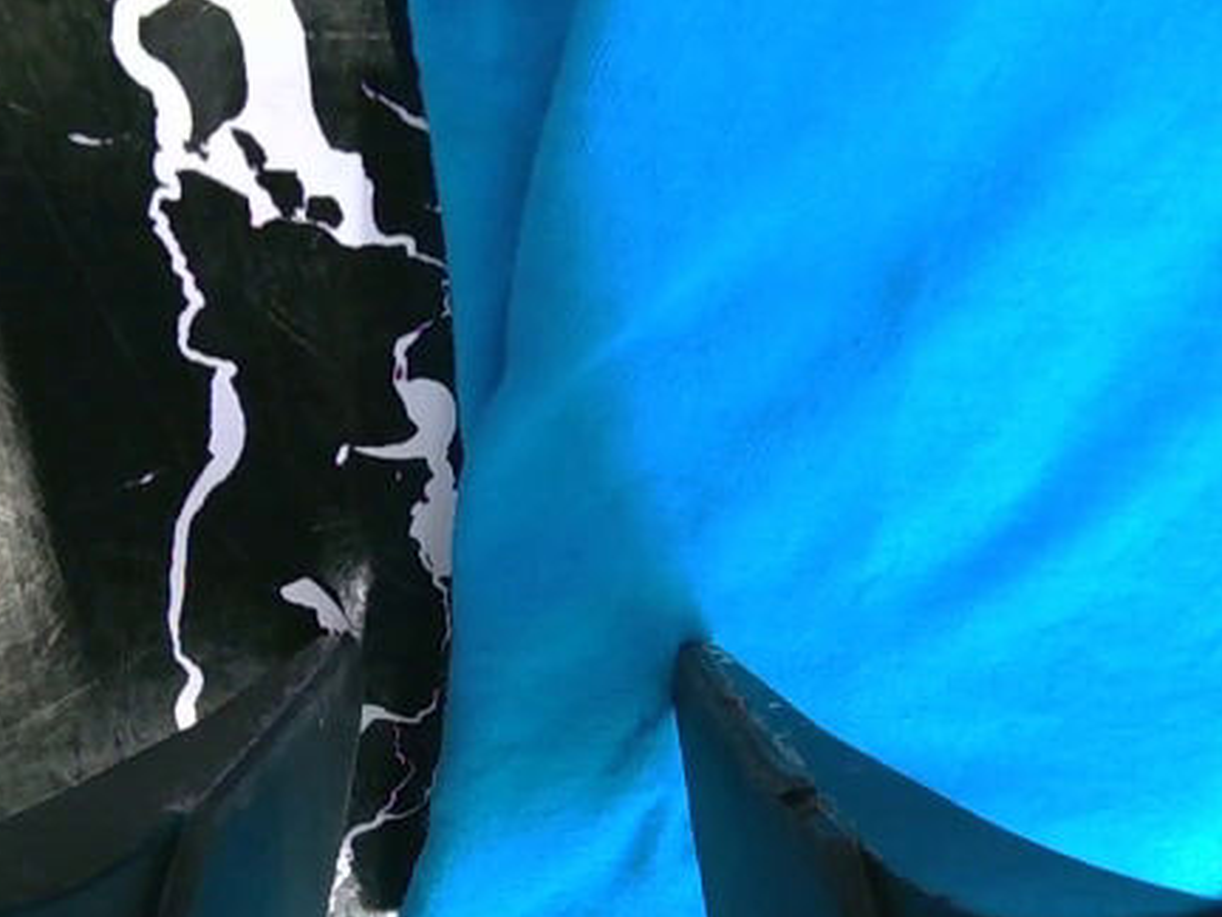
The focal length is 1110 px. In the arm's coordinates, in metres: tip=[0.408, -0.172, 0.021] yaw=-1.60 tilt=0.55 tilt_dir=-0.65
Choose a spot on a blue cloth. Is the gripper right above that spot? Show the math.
Blue cloth: pixel (937, 205)
Where the gripper would land: (510, 668)
Offset right in the image ≈ 0.044 m
Offset up in the image ≈ 0.062 m
Image right, in the arm's axes = (cos(yaw), sin(yaw)) = (cos(-1.60), sin(-1.60)) = (-0.029, -1.000)
Image up, in the arm's axes = (-sin(yaw), cos(yaw)) = (1.000, -0.029)
Move = offset right × image right + offset up × image up = 0.044 × (-0.029, -1.000) + 0.062 × (1.000, -0.029) = (0.061, -0.046) m
Target = tip + move = (0.408, -0.172) + (0.061, -0.046) = (0.469, -0.218) m
Length of the move = √(0.061² + (-0.046)²) = 0.076 m
Lined up (within 0.02 m)? 0.076 ≥ 0.02, so no
